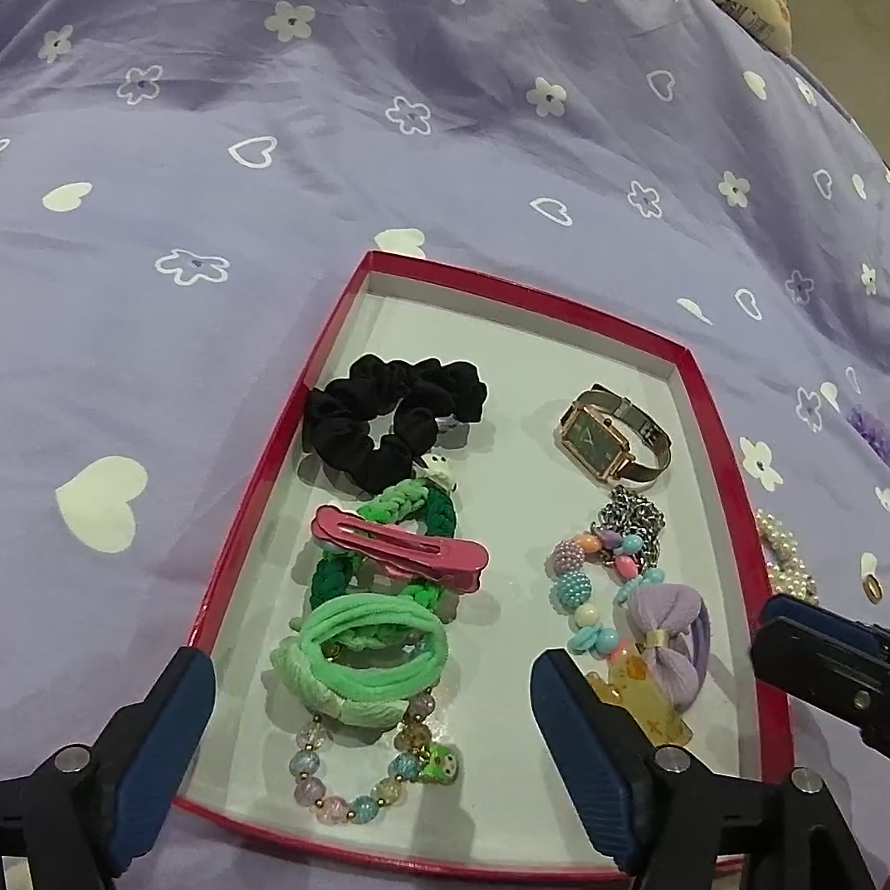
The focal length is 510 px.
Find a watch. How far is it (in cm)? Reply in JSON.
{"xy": [613, 437], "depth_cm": 21.4}
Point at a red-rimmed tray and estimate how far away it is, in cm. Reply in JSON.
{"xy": [264, 483], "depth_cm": 17.3}
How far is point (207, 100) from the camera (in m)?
0.302
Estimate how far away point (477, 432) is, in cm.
23.3
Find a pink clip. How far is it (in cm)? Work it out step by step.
Position in the image: (397, 550)
Edge pixels: (311, 528), (482, 572)
Span in pixels = sqrt((482 - 311)^2 + (572 - 528)^2) = 177 px
Actual span: about 5.7 cm
Distance = focal length * actual span / span in pixels = 510 * 5.7 / 177 = 16.4 cm
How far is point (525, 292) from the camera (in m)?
0.274
